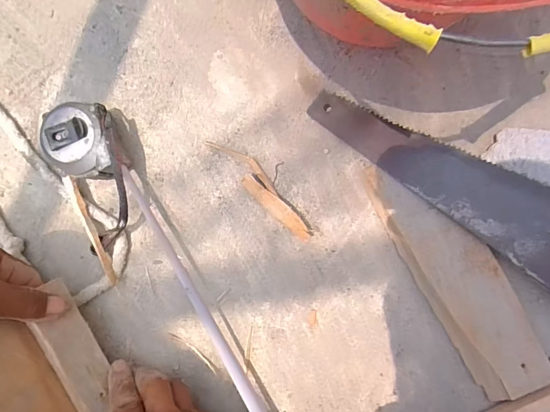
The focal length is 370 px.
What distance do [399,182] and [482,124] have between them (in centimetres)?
9.0

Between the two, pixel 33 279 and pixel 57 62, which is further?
pixel 57 62

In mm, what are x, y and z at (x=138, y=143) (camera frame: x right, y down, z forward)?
(-125, -57, 341)

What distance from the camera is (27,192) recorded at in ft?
1.16

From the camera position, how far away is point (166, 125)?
34.0 cm

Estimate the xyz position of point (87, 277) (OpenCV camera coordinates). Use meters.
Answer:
(-0.174, 0.067, 0.349)

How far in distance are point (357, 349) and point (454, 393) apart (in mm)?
90

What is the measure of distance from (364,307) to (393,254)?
5.3 centimetres

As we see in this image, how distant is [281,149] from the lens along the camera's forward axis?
1.087 ft

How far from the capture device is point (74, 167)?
0.31 metres

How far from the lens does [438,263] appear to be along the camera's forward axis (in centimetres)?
30.9

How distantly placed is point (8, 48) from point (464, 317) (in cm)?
47.7

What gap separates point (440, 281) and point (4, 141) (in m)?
0.41

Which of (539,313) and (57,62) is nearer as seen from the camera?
(539,313)

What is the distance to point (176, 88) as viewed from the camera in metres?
0.34

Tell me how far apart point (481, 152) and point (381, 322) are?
0.17 metres

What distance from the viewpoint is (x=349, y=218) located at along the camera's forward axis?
1.071ft

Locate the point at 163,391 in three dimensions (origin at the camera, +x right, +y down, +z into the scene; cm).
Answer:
(-8.6, 14.3, 28.8)

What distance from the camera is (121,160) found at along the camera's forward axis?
31.9cm

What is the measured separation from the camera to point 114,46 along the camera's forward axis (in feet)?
1.12
